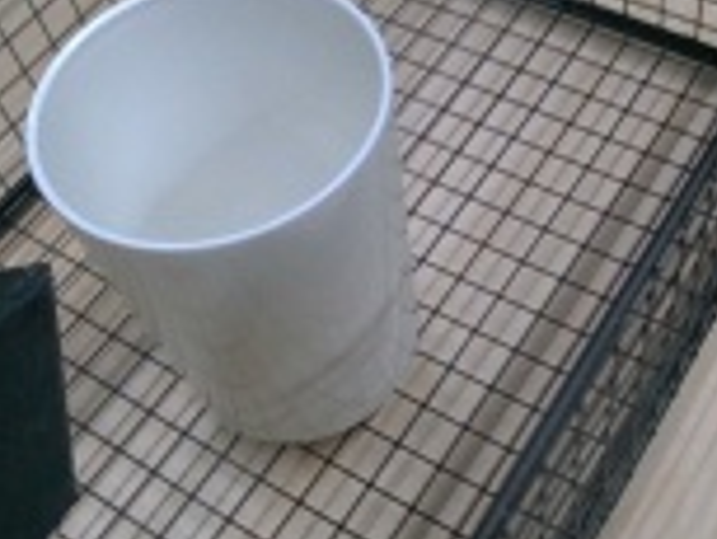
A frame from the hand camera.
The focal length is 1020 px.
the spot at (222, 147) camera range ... 10.3 inches
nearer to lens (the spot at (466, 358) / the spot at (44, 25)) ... the spot at (466, 358)
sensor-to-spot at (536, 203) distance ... 12.2 inches
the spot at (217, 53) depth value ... 9.3 inches
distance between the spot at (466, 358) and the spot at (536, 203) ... 2.2 inches
